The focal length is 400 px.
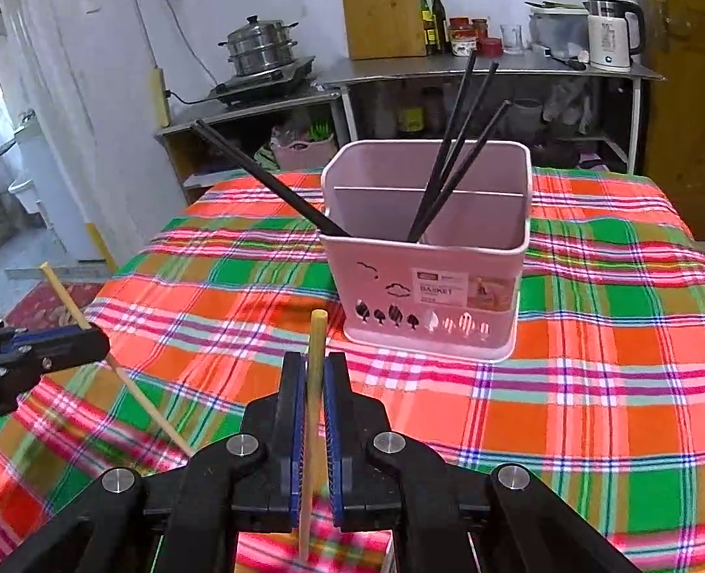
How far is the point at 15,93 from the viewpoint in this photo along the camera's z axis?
1731 millimetres

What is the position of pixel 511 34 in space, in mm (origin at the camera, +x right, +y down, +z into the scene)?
(647, -958, 1241)

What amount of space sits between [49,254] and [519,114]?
286.3 cm

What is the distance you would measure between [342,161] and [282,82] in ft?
3.48

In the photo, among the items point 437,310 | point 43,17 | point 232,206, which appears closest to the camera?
point 437,310

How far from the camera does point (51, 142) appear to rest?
1.08 metres

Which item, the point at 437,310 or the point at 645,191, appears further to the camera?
the point at 645,191

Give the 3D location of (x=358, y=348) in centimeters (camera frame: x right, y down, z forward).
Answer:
(0.5, 5.2, 33.6)

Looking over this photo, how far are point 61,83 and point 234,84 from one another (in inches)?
24.39

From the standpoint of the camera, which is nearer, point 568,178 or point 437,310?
point 437,310

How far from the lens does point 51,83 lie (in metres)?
0.90

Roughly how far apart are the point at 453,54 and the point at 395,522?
1575 mm

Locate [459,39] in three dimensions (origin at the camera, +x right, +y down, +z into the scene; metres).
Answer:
(0.432, -0.919, 1.270)

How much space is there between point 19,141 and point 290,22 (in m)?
1.49

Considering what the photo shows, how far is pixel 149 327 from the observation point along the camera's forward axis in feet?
1.30

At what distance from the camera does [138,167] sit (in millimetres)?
1291

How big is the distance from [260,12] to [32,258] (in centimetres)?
231.9

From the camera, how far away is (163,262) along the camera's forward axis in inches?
19.30

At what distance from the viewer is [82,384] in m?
0.34

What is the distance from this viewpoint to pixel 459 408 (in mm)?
274

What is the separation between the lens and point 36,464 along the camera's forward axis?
0.857ft

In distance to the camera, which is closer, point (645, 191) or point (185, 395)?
point (185, 395)

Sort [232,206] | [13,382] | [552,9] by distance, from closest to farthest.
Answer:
[13,382]
[232,206]
[552,9]
